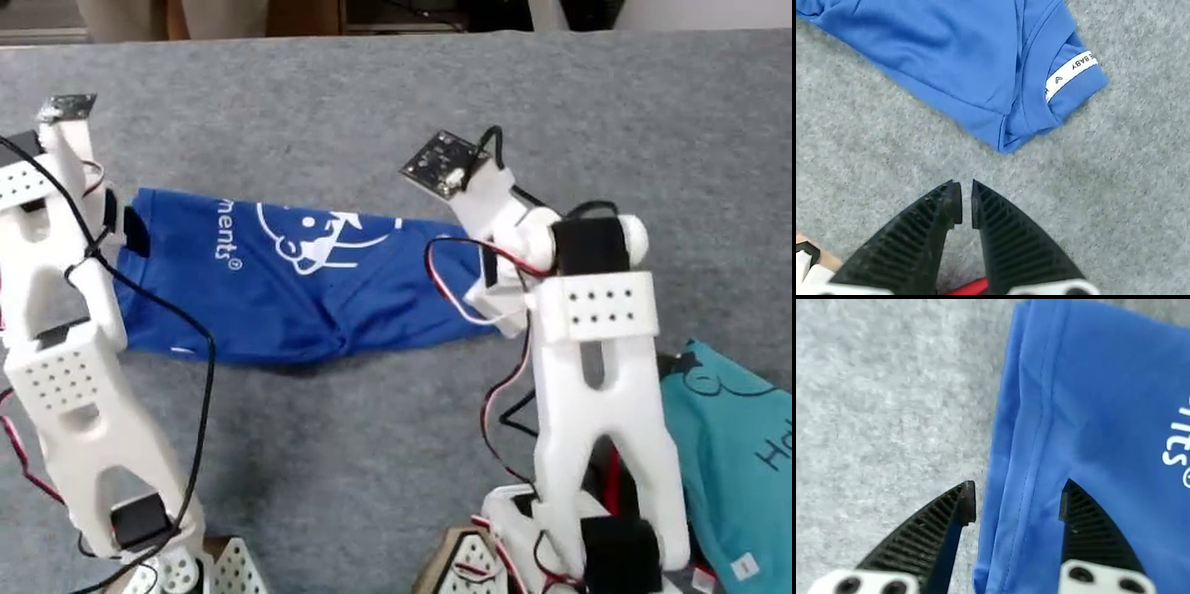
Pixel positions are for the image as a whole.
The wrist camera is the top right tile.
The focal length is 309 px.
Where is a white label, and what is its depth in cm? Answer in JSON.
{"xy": [1071, 71], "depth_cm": 20.5}
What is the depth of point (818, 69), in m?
0.214
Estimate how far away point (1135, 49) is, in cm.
23.4
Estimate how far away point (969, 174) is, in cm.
24.9
